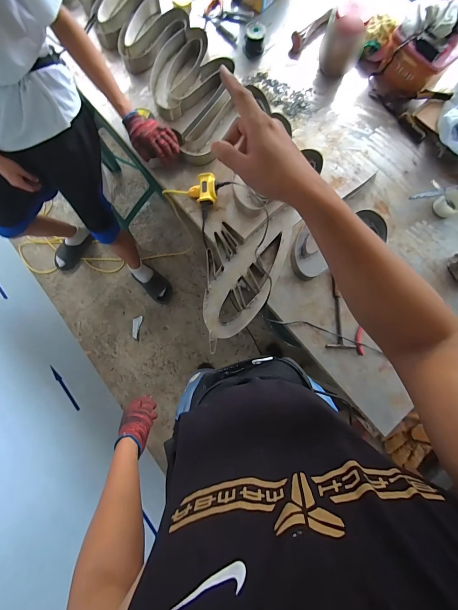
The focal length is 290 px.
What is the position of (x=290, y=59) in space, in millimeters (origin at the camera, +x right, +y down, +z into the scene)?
(212, -845, 926)

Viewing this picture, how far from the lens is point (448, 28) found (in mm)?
732

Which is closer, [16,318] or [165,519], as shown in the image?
[165,519]

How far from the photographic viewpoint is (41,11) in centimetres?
59.0

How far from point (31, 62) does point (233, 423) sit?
1.005 m

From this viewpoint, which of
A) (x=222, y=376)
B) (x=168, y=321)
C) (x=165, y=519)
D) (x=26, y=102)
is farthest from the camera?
(x=168, y=321)

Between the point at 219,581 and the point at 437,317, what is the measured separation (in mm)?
308

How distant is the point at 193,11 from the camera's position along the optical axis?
92.9 cm

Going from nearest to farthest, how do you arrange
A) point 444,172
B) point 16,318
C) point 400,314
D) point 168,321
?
point 400,314
point 444,172
point 16,318
point 168,321

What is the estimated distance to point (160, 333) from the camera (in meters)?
1.547

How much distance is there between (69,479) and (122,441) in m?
0.502

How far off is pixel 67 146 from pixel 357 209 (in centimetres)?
92.2

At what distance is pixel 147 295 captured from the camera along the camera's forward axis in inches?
61.21

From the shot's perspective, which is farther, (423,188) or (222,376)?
(423,188)

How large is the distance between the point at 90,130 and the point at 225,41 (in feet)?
1.830

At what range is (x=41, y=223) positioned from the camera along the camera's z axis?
1.290m

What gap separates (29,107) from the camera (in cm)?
76.7

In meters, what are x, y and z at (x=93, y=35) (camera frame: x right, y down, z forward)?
(-0.465, -0.926, 0.913)

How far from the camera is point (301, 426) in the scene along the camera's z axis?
39.8 centimetres

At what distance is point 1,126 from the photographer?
0.800 meters

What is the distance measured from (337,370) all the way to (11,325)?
4.212 ft

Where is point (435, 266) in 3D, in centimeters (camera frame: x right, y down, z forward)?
(60.3, -11.7, 84.5)

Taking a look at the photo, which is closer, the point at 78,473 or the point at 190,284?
the point at 78,473
